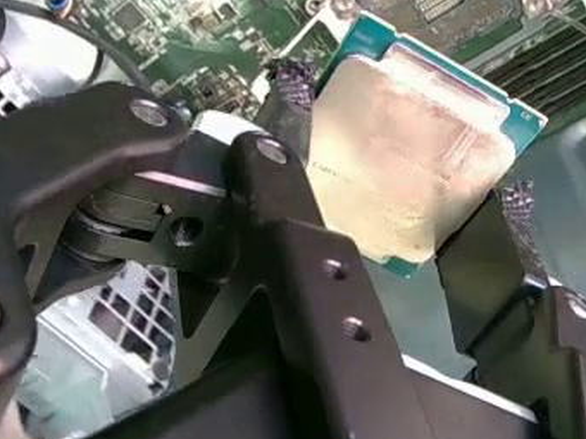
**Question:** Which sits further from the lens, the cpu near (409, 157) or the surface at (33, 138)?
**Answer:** The cpu near (409, 157)

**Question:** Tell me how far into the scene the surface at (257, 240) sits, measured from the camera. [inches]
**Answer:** Around 3.6 in

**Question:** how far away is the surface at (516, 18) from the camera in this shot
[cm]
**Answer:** Around 30.1 cm

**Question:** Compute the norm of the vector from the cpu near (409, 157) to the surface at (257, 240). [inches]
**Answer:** Around 2.3 in

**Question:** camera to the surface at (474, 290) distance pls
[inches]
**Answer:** Around 5.4 in

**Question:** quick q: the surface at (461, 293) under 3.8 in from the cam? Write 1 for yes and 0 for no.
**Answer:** 0

